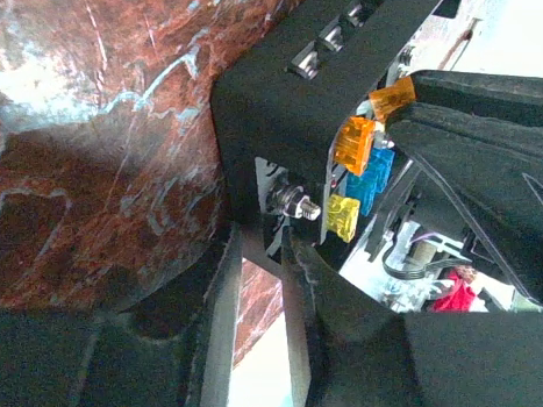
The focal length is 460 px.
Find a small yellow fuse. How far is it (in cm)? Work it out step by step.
Pixel: (343, 208)
Opposite edges: (339, 235), (345, 198)
Apparent span = sqrt((345 - 339)**2 + (235 - 198)**2) = 37 px
Real span ~ 1.2 cm
Distance = focal length * real span / apparent span = 460 * 1.2 / 37 = 14.9 cm
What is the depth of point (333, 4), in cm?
12.1
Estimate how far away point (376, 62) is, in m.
0.105
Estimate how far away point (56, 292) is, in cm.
9.1
